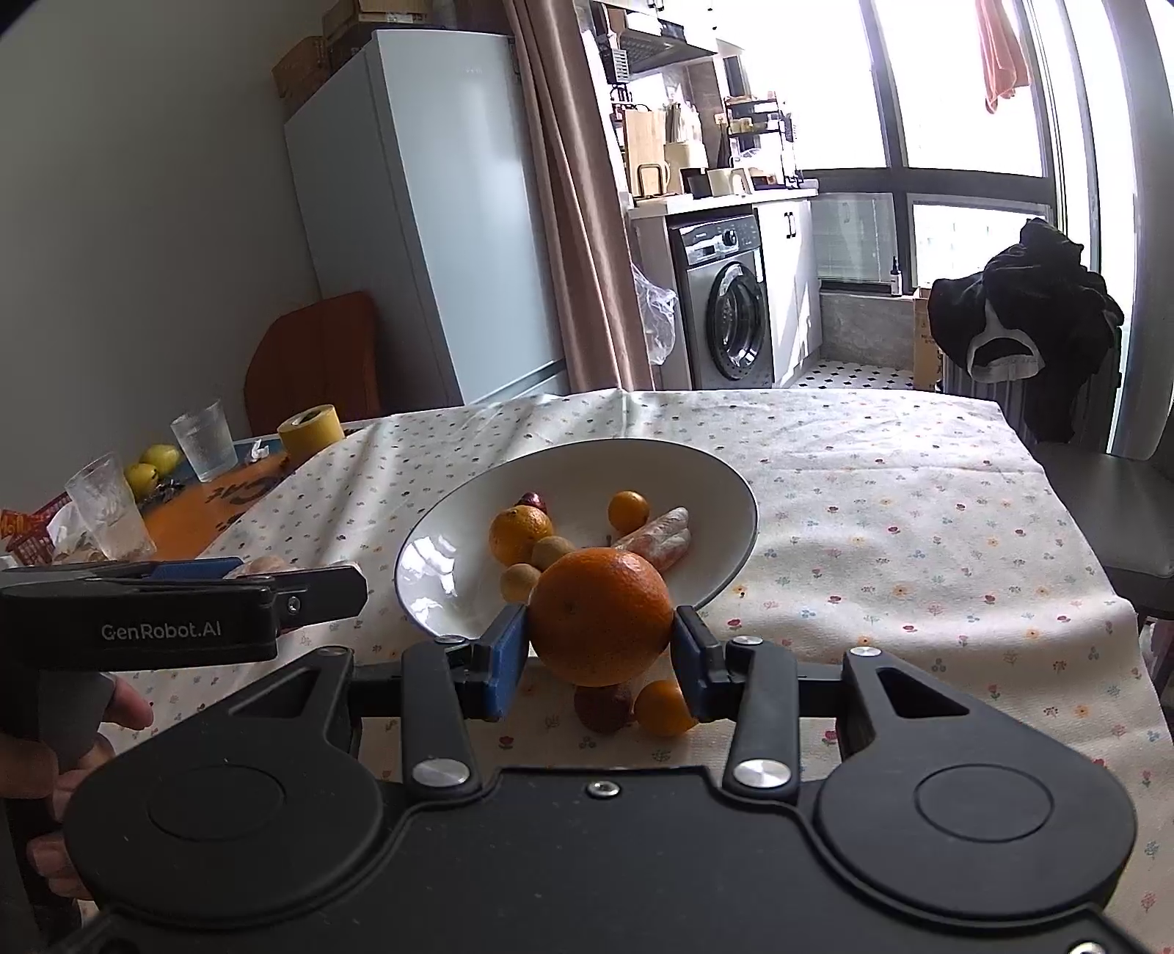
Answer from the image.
What width must the gripper clear to close on the orange at (600, 617)? 3.6 cm.
